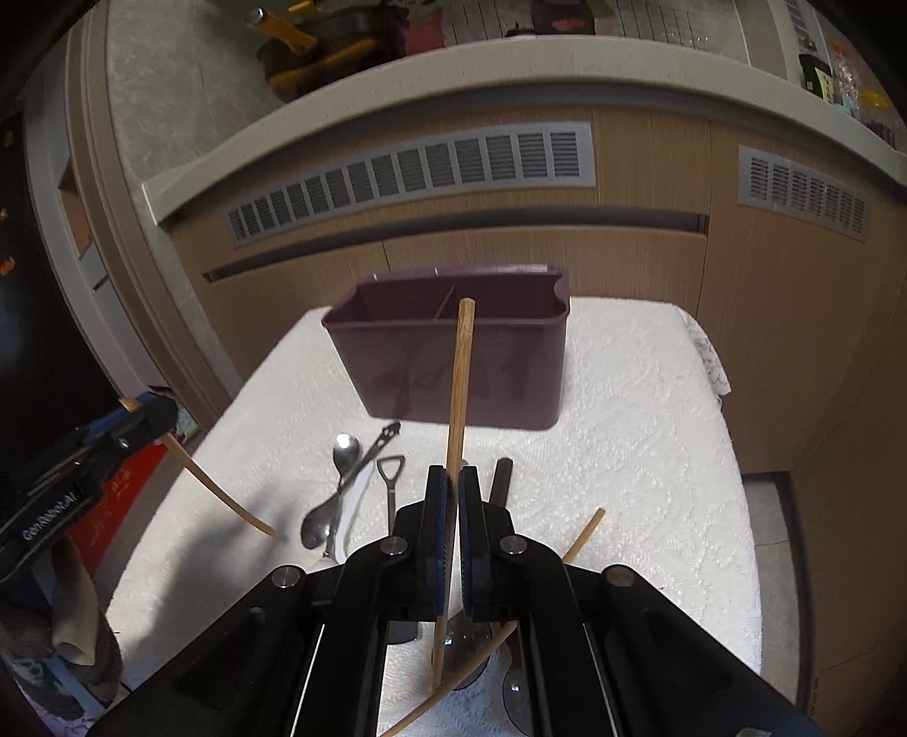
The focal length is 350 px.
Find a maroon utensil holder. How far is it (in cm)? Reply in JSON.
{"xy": [391, 334], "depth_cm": 24.7}
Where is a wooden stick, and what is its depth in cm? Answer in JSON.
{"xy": [508, 628], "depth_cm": 15.9}
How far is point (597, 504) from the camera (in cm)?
21.7
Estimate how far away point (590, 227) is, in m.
0.375
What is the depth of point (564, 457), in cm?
25.4
